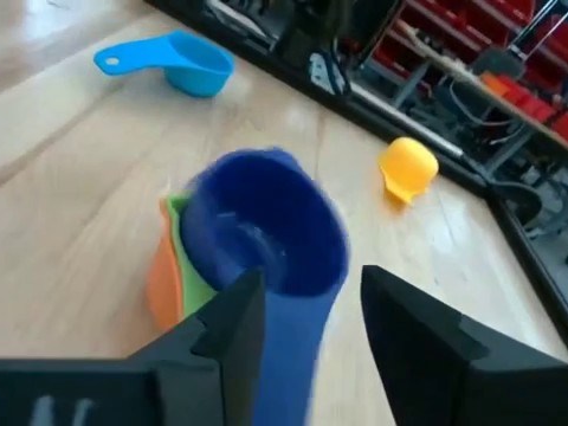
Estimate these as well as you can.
more distant of pixel <525, 109> / pixel <489, 227>: pixel <525, 109>
more distant of pixel <187, 166> / pixel <272, 263>: pixel <187, 166>
more distant of pixel <86, 107> / pixel <237, 317>: pixel <86, 107>
